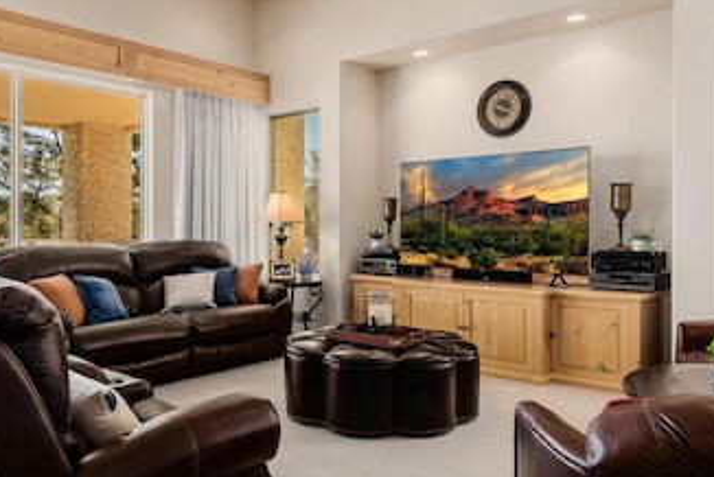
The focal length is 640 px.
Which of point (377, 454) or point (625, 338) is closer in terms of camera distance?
point (377, 454)

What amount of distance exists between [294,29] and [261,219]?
80.2 inches

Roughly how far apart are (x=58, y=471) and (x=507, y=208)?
179 inches

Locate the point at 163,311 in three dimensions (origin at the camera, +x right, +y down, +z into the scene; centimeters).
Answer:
(-155, 58, 500)

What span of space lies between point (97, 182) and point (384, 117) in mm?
2915

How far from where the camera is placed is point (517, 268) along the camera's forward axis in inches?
216

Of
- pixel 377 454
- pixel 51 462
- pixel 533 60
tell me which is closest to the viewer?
pixel 51 462

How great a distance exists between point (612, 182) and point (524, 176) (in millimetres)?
663

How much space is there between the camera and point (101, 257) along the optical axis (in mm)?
4960

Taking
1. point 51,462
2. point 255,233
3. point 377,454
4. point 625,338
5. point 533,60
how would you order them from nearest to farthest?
point 51,462, point 377,454, point 625,338, point 533,60, point 255,233

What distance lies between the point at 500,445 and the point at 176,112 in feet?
14.4

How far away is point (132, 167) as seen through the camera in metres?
6.10

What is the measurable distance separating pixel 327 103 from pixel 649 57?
282cm

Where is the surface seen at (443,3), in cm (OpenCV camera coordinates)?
(72, -202, 556)

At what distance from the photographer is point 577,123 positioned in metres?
5.44

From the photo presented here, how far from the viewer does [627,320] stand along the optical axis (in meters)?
4.64

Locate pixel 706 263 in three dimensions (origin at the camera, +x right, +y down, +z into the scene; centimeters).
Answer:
(220, 16, 429)

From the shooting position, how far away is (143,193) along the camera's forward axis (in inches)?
241

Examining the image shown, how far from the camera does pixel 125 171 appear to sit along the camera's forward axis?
19.9 feet

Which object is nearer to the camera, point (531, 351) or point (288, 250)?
point (531, 351)

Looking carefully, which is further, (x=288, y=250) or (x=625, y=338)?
(x=288, y=250)

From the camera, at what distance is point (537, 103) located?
5.65 metres

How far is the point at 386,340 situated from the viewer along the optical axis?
3.76 metres
